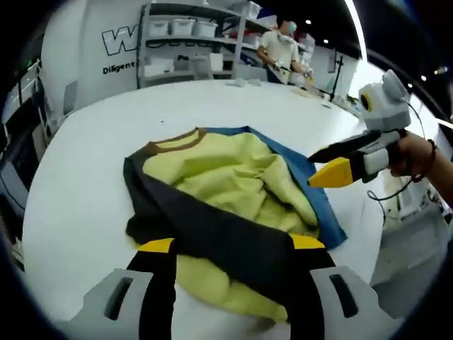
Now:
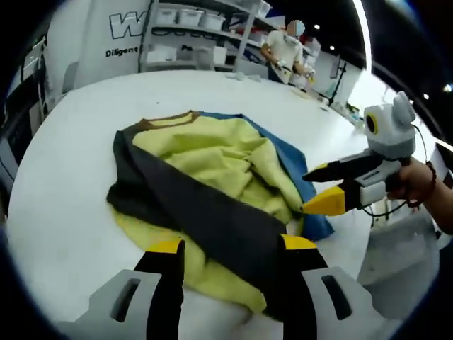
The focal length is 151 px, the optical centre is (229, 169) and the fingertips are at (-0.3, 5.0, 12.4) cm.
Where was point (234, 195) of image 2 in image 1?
[251, 218]
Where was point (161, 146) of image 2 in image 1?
[172, 172]
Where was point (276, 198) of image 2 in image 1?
[290, 214]
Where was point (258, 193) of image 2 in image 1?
[273, 211]
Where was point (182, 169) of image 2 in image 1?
[197, 195]
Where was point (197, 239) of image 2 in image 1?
[218, 262]
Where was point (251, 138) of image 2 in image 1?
[262, 155]
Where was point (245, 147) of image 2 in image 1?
[256, 165]
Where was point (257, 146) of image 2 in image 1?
[269, 163]
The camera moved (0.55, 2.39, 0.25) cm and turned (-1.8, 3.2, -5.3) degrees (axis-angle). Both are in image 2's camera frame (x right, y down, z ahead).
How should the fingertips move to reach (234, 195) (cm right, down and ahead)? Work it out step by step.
In image 1: (251, 218)
Lens distortion: too large to triangulate
Depth ≈ 17.9 cm
Right of the camera = (x - centre x) · depth / focal length = (234 - 229) · 17.9 / 151 = 0.6 cm
Down from the camera = (y - centre y) · depth / focal length = (195 - 169) · 17.9 / 151 = 3.1 cm
From the fingertips = (right, down, depth) - fingertips = (0.6, 3.1, 17.9) - (-0.3, 5.0, 12.4) = (0.9, -1.9, 5.5) cm
Between the fingers? no
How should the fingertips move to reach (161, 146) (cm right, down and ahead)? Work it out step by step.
In image 1: (172, 172)
Lens distortion: too large to triangulate
Depth ≈ 20.3 cm
Right of the camera ≈ -10.1 cm
Down from the camera ≈ -3.3 cm
From the fingertips = (right, down, depth) - fingertips = (-10.1, -3.3, 20.3) - (-0.3, 5.0, 12.4) = (-9.8, -8.3, 7.9) cm
Between the fingers? no
